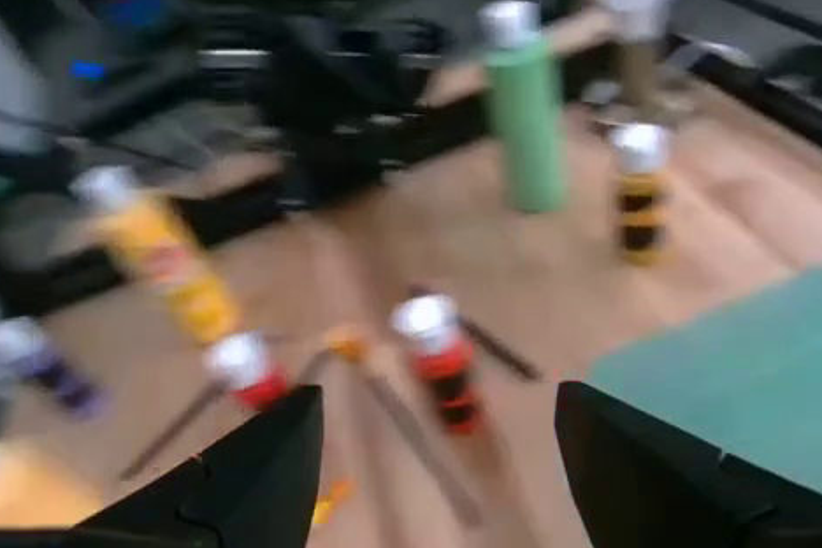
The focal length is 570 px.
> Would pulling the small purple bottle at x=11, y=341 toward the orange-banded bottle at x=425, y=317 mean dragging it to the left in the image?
No.
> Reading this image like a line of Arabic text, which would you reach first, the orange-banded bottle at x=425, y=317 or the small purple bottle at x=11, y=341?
The orange-banded bottle.
